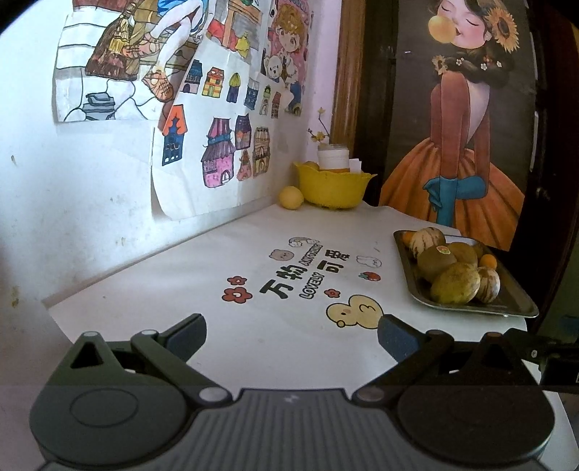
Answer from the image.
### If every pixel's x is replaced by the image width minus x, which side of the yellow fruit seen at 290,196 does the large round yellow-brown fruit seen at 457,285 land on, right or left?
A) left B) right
A)

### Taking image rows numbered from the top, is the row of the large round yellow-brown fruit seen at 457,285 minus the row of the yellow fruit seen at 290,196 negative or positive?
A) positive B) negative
A)

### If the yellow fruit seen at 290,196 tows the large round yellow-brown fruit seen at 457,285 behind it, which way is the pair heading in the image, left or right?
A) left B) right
A)

